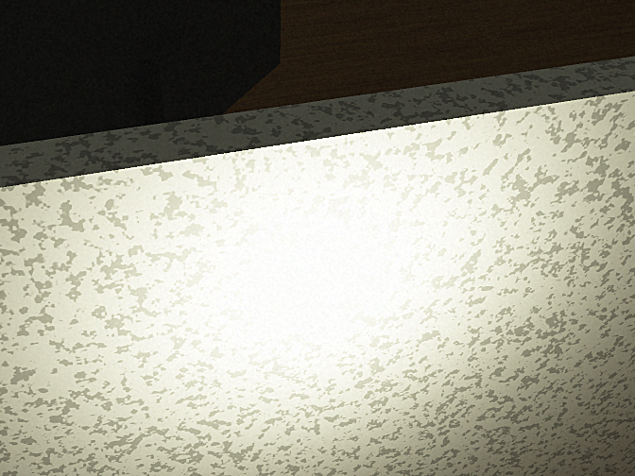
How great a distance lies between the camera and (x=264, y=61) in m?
1.108

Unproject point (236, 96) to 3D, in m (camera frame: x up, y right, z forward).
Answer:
(0.195, -0.112, 1.068)

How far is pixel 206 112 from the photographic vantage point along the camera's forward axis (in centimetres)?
100.6

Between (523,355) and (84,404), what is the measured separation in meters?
0.179

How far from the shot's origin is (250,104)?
8.216ft

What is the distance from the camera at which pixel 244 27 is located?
1024mm

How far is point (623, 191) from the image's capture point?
0.281m

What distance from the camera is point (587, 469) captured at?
1.382 ft

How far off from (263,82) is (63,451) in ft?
7.903

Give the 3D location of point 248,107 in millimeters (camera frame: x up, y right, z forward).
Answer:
(421, -221, 2491)

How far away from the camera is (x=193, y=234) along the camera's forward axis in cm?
23.3

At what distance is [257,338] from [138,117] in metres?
0.648

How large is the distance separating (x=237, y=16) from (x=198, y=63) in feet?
0.315

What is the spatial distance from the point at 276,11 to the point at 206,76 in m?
0.182

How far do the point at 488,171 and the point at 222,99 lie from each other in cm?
81.8

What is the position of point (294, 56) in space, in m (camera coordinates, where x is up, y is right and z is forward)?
(0.646, -0.083, 2.757)

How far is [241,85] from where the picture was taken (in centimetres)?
106.9

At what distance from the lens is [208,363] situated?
27.3 cm
